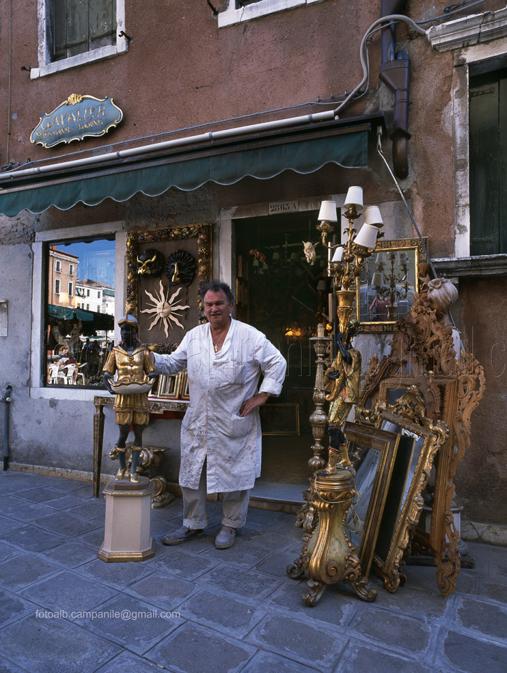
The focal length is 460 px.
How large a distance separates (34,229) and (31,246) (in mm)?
233

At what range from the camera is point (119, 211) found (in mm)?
5637

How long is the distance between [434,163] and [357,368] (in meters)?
2.16

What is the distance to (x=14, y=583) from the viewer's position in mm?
2953

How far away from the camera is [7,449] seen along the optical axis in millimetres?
6059

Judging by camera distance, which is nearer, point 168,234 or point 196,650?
point 196,650

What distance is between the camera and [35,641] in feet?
7.74

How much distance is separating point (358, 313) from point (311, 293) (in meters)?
4.46

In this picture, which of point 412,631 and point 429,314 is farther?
point 429,314

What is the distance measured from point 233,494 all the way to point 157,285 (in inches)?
105

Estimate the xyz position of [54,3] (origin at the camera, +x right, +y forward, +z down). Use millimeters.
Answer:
(-2769, 6422, -4628)

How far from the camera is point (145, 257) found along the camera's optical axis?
17.7 feet

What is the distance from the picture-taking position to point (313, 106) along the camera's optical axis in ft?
15.3

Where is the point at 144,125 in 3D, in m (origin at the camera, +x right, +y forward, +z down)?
(-1.31, 5.53, -2.53)

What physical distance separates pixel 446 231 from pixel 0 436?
5.94 m

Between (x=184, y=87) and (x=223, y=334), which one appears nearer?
(x=223, y=334)

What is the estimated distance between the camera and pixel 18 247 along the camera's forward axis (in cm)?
625

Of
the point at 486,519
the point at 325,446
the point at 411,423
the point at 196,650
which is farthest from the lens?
the point at 325,446

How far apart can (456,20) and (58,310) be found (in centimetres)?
537

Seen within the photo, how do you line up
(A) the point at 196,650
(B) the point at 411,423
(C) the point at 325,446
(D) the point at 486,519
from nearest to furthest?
(A) the point at 196,650
(B) the point at 411,423
(D) the point at 486,519
(C) the point at 325,446

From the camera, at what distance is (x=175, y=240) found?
17.5ft

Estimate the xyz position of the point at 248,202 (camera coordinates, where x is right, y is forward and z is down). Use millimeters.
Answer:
(-50, 4977, -1448)

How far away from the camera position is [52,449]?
19.0ft
